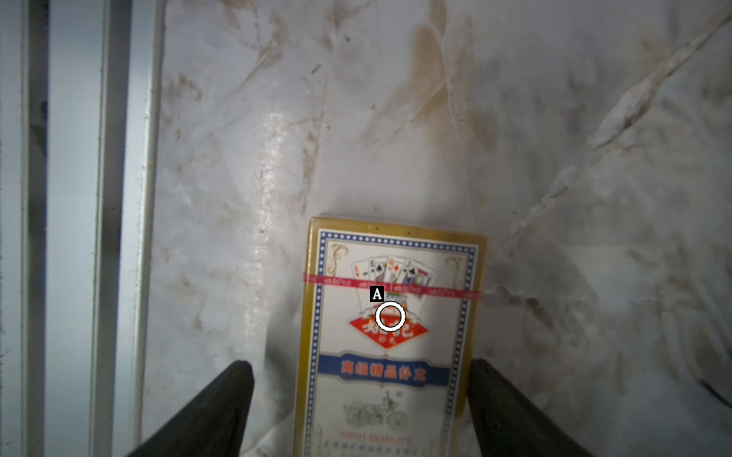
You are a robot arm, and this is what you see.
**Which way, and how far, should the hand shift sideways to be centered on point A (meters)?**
right 0.009

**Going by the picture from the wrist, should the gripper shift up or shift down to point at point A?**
up

